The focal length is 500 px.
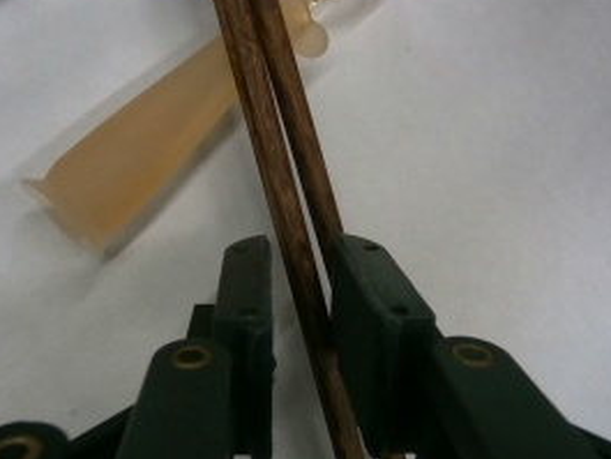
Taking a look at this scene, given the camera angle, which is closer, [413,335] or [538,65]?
[413,335]

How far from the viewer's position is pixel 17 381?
0.312ft

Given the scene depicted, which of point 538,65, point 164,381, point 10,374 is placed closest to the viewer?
point 164,381

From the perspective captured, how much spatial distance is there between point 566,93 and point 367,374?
5.71 inches

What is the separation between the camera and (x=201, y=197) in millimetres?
119

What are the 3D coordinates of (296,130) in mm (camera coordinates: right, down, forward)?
(-2, -19, 98)

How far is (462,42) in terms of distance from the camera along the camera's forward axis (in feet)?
0.537

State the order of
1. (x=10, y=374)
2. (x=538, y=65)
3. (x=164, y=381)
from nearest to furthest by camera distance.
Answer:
(x=164, y=381)
(x=10, y=374)
(x=538, y=65)

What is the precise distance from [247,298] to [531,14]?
0.518ft

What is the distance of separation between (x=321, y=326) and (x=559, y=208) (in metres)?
0.107

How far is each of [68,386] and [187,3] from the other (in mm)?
97

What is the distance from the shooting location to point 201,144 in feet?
0.400

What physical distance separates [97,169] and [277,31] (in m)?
0.045

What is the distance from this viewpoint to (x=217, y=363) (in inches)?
2.55

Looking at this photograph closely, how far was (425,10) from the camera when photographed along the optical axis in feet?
0.527

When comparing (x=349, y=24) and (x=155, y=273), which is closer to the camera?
(x=155, y=273)

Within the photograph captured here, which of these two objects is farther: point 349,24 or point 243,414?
point 349,24

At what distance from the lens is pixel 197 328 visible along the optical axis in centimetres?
8.1

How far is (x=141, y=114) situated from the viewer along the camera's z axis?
0.342 feet

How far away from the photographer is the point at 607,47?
0.629 ft

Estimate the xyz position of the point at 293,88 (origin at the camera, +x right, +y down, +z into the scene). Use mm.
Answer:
(-2, -27, 98)

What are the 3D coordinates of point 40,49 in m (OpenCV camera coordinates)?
(-0.061, -0.041, 0.111)

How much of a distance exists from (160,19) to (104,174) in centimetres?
4.9
